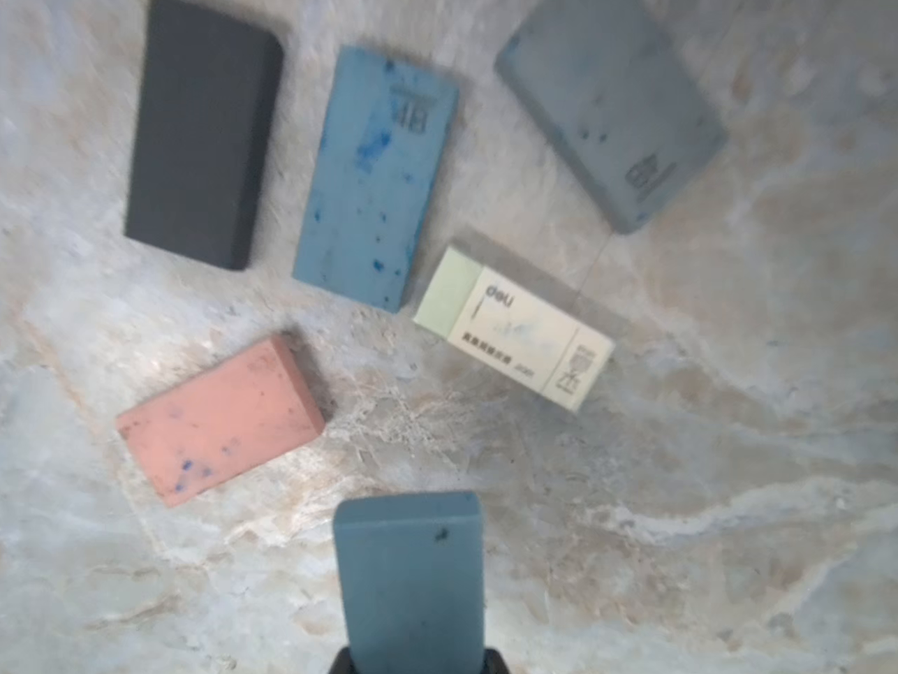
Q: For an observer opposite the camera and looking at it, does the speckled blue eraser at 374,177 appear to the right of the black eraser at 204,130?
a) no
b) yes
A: a
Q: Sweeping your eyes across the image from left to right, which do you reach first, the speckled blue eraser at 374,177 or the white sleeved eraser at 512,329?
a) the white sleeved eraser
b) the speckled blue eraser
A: b
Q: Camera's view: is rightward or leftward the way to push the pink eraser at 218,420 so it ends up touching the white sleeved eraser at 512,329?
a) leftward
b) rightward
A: b
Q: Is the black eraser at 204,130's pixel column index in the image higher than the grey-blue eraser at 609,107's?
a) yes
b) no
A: b
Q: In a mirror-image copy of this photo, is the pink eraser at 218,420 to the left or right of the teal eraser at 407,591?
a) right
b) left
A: a
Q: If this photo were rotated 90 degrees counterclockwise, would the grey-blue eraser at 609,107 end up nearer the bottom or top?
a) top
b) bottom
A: a
